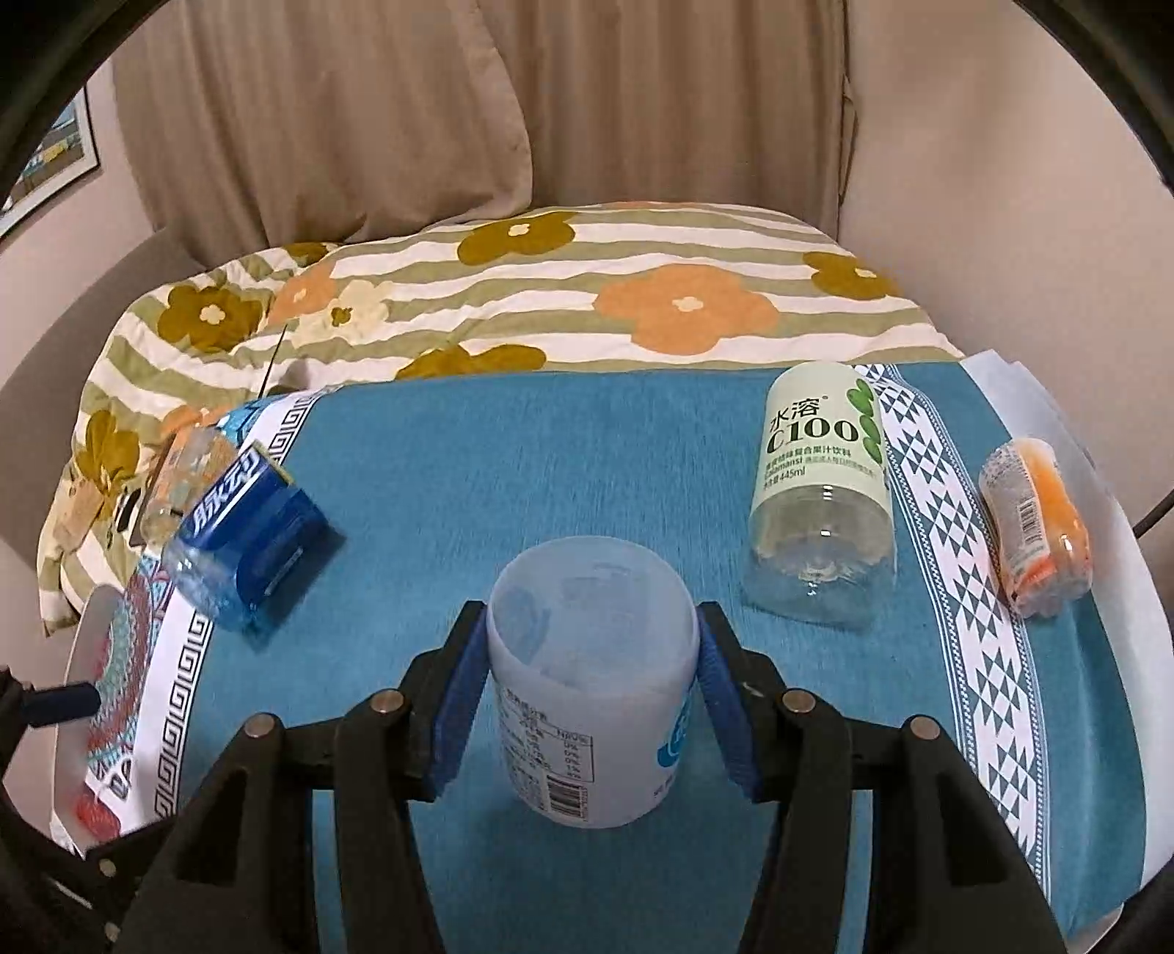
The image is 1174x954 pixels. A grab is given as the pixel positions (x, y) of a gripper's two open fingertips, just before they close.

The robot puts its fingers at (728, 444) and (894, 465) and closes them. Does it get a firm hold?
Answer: Yes

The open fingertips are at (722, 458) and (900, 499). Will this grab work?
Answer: Yes

